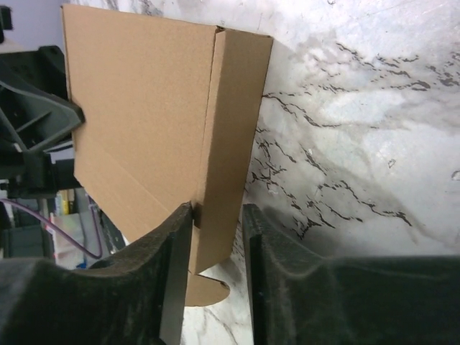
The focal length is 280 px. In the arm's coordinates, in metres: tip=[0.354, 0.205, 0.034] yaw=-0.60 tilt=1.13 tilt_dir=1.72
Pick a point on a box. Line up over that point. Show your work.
Box: pixel (167, 90)
Going straight down, the gripper lands at: (218, 208)
Error right in the picture ≈ -0.024 m
Error up in the picture ≈ 0.061 m
Picture right, in the arm's axes = (cos(yaw), sin(yaw)) = (cos(-0.60), sin(-0.60)) = (0.825, -0.565)
Picture up, in the arm's axes = (-sin(yaw), cos(yaw)) = (0.565, 0.825)
Move = error right * picture right + error up * picture up = -0.024 * (0.825, -0.565) + 0.061 * (0.565, 0.825) = (0.015, 0.064) m
New position = tip + move = (0.354, 0.205) + (0.015, 0.064) = (0.369, 0.269) m
Length of the move = sqrt(0.015^2 + 0.064^2) = 0.066 m
Lined up before moving (within 0.02 m)? 0.066 >= 0.02, so no
